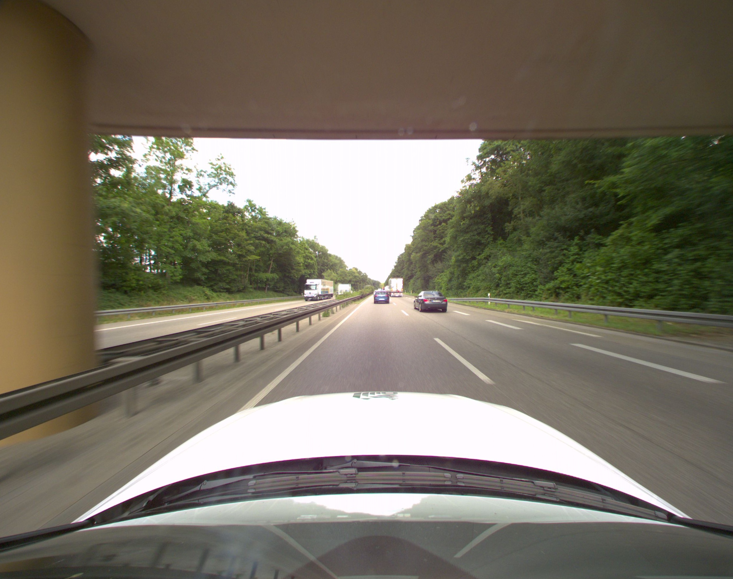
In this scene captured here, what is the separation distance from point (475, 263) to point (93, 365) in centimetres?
3469

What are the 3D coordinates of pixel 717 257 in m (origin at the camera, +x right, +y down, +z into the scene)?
(12.08, -1.04, 9.59)

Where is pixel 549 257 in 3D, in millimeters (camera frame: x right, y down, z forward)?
(12139, -2081, 18755)

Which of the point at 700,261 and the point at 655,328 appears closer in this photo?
the point at 655,328

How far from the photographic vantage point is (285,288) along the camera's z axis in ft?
198

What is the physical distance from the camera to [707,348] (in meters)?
6.83

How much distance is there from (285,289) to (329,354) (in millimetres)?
56527

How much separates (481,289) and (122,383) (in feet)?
103

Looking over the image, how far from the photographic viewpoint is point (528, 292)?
69.9ft

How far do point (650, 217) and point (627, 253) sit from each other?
1688 millimetres

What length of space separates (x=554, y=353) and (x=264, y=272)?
5601 cm

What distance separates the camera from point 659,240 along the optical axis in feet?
37.4

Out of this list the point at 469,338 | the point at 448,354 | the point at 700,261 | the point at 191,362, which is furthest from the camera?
the point at 700,261

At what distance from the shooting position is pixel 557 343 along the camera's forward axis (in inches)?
300

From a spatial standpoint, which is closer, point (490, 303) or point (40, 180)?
point (40, 180)

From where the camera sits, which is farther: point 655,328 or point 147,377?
point 655,328

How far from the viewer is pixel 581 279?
16.0 m

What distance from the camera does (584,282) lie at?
15.5 meters

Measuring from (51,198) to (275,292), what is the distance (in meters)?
55.2

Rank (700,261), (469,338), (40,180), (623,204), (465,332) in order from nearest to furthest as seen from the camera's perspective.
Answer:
1. (40,180)
2. (469,338)
3. (465,332)
4. (700,261)
5. (623,204)

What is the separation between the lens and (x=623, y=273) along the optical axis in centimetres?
1262

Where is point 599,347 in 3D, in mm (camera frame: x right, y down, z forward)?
(5856, 1519, 7034)

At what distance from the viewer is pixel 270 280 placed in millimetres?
51154
